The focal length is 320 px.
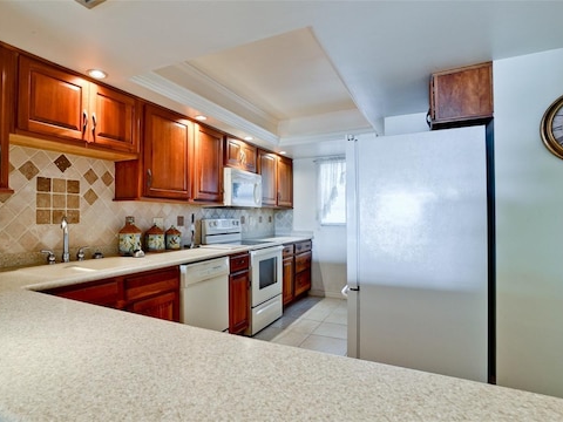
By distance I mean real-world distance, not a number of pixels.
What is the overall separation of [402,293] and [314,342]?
141 cm

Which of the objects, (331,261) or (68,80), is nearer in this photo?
(68,80)

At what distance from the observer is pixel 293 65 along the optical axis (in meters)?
2.66

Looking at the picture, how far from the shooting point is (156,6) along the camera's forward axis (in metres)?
1.33

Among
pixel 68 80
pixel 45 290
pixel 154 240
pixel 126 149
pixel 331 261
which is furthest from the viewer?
pixel 331 261

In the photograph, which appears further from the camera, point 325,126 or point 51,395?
point 325,126

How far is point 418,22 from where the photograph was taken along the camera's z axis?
1.60 meters

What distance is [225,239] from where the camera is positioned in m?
3.70

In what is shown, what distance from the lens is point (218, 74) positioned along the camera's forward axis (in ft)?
9.20

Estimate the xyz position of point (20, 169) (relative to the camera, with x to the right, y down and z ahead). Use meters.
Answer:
(-1.58, -0.25, 1.83)

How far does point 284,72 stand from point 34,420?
9.26 ft

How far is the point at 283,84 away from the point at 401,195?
1.73m

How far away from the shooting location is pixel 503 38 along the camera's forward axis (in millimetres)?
1763

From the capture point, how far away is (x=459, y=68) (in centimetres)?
211

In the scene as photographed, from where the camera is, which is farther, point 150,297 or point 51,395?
point 150,297

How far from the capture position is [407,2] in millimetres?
1432

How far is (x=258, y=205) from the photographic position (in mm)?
3898

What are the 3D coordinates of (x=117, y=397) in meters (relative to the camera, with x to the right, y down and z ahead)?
(-0.26, 0.30, 0.49)

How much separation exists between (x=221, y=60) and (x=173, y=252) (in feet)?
5.27

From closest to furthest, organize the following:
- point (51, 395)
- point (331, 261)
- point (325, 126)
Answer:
point (51, 395), point (325, 126), point (331, 261)

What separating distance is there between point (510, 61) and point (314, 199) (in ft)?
10.1

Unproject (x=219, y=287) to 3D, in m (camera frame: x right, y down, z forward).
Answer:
(-0.52, 0.63, 2.64)

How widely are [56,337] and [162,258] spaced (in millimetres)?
1582
